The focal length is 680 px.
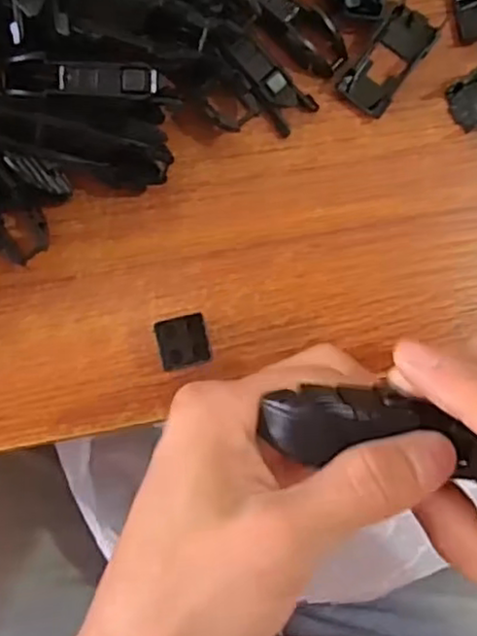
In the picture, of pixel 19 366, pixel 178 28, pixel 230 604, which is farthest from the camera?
pixel 19 366

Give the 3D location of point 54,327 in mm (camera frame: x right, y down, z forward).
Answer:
(-74, 3, 282)

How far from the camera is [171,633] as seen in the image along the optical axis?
174 mm

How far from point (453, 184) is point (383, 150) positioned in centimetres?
3.4

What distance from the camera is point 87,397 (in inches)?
11.06

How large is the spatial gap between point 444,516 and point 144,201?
6.58 inches

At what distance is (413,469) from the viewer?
0.186 meters

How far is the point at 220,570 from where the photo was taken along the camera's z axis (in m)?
0.173

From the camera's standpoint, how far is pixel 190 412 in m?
0.199

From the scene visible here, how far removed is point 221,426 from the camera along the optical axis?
195 millimetres

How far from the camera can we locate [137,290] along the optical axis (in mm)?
282

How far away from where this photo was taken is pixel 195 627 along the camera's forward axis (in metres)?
0.174

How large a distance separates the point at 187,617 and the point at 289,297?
141 mm

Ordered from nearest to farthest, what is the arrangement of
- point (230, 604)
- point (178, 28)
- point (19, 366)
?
point (230, 604) < point (178, 28) < point (19, 366)

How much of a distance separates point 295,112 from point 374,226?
5.9 cm

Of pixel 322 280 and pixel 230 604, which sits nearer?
pixel 230 604

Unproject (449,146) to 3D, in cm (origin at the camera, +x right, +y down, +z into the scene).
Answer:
(9.2, -7.4, 28.8)

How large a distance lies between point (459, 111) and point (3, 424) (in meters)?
0.230

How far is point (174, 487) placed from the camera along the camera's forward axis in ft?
0.617

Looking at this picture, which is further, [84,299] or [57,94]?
[84,299]

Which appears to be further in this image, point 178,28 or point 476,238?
point 476,238

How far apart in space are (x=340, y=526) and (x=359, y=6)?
20.6 centimetres

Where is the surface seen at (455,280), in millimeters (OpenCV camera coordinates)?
(92, -16, 286)
